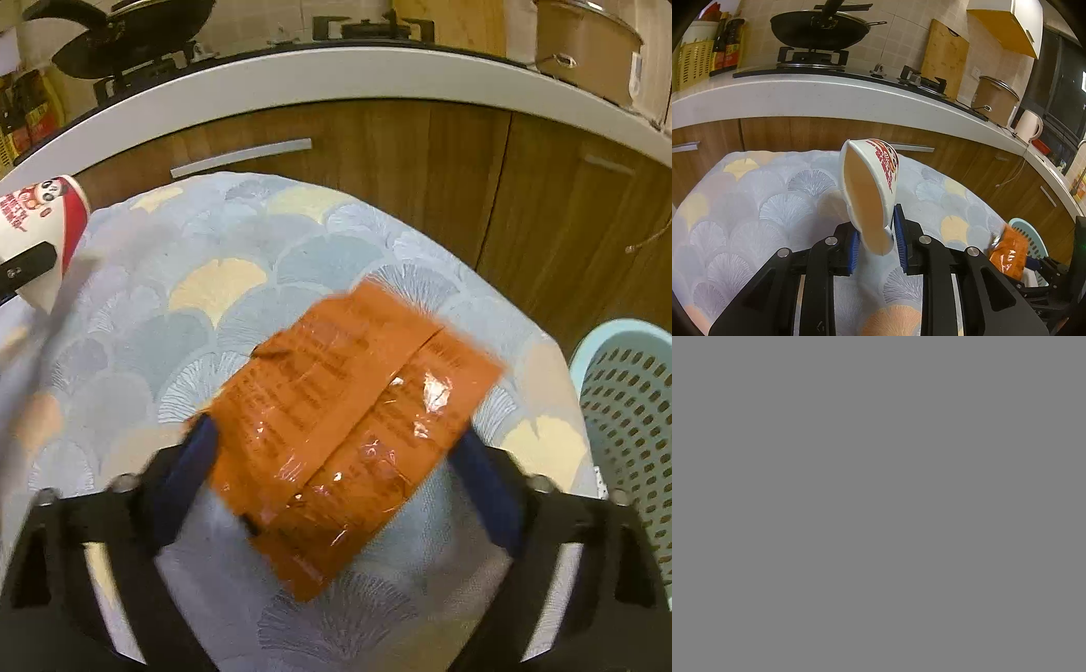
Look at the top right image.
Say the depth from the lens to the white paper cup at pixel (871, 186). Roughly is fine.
82 mm.
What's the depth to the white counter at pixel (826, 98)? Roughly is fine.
190 mm.
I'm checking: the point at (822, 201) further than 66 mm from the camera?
Yes.
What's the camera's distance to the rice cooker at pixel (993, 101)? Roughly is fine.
609 mm.
